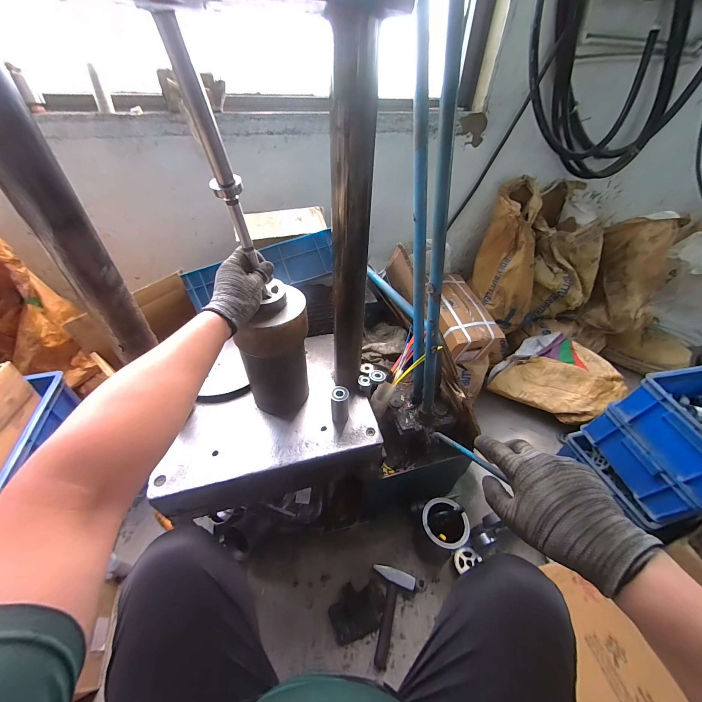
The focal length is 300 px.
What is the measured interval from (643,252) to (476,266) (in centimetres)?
64.1

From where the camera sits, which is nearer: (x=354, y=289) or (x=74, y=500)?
(x=74, y=500)

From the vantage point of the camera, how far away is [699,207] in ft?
4.62

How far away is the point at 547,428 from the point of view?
3.900 ft

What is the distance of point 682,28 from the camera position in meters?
0.97

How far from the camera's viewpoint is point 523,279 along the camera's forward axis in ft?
3.99

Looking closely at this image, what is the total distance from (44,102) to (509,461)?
1.27 metres

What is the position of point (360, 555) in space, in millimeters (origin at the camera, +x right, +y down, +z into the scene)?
(27, 590, 852)

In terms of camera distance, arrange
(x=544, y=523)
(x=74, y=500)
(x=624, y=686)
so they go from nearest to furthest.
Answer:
(x=74, y=500) → (x=544, y=523) → (x=624, y=686)

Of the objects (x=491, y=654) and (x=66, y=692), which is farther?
(x=491, y=654)

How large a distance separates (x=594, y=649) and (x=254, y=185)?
1507 mm

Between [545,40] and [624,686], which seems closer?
[624,686]

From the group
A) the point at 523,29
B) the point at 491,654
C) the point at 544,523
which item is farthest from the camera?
the point at 523,29

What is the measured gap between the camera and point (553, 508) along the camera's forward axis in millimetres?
279

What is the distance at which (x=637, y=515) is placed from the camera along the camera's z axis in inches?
33.49

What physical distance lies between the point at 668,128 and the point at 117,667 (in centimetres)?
225.0

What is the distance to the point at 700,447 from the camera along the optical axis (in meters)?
0.69

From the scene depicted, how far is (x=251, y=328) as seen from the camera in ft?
1.68

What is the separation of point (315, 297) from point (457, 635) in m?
0.83

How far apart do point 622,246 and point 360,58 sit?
1.44 m

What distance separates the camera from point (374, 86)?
1.202 feet

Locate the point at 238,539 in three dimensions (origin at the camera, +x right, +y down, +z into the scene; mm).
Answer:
(-310, 518, 811)

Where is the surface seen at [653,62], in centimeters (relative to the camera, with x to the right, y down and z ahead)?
(104.9, -100.1, 102.6)
